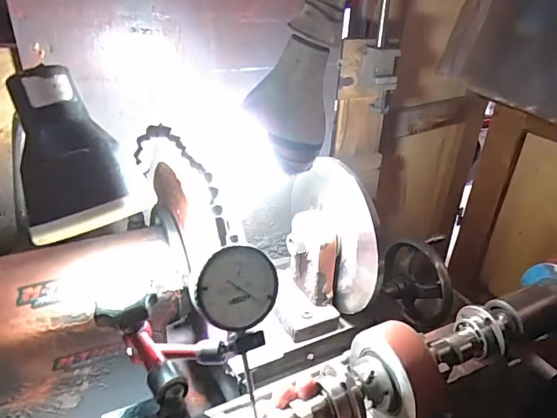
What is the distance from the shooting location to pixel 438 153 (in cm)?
131.8

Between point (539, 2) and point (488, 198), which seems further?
point (488, 198)

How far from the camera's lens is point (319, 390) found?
0.337m

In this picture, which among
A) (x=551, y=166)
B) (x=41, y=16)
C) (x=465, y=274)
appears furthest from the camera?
(x=465, y=274)

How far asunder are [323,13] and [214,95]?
37.2cm

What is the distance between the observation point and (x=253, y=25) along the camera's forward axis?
65.3cm

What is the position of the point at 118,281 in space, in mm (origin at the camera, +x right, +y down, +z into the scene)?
(-138, 63, 396)

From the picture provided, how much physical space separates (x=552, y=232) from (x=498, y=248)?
0.175 m

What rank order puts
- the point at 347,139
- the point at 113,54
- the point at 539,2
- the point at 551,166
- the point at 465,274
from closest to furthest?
1. the point at 113,54
2. the point at 347,139
3. the point at 539,2
4. the point at 551,166
5. the point at 465,274

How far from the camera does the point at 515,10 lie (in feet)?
3.335

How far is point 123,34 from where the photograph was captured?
58.4 centimetres

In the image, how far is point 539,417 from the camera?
2.231ft

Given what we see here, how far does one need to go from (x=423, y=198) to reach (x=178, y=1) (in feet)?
3.407

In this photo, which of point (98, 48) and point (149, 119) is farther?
point (149, 119)

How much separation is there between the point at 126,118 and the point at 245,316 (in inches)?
16.99

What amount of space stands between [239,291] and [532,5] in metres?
1.091

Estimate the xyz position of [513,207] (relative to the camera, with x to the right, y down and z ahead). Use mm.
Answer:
(737, -4, 1356)

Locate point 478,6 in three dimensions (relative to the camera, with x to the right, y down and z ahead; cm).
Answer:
(46.4, -46.9, 100.9)

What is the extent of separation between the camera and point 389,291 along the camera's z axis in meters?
0.643

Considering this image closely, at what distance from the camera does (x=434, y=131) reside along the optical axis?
4.065 ft

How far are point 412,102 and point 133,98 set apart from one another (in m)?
0.742

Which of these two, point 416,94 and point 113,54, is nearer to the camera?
point 113,54

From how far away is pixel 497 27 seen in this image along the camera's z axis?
104.2 cm
